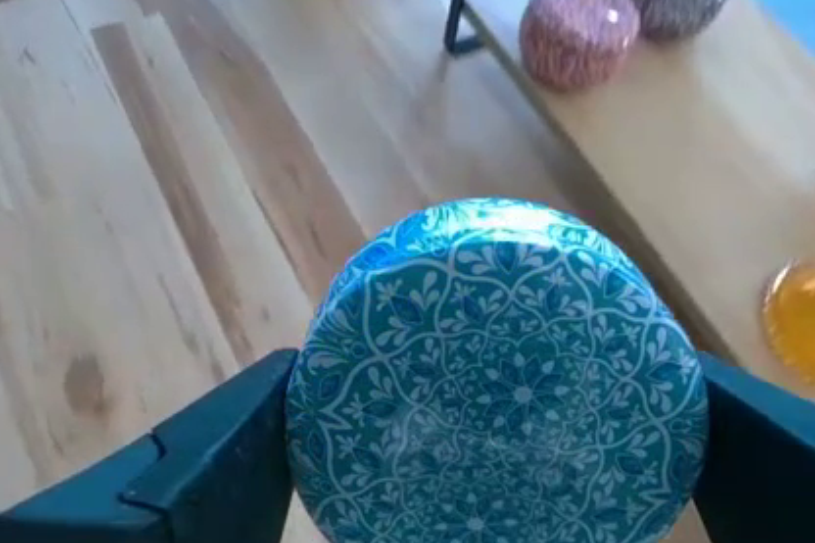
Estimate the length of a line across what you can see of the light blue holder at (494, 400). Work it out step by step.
Actual size ≈ 6.0 cm
Opposite edges: (317, 315), (684, 509)
Size in the image = √((684 - 317)² + (509 - 315)²) = 415 px
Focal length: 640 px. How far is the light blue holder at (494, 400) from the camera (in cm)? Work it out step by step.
Distance from the camera = focal length × actual size / size in the image = 640 × 6.0 / 415 = 9.3 cm
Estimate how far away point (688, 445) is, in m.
0.089
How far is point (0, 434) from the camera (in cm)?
27.9
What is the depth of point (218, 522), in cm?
7.1
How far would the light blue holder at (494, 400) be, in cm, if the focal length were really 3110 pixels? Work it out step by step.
Distance from the camera = focal length × actual size / size in the image = 3110 × 6.0 / 415 = 45.0 cm
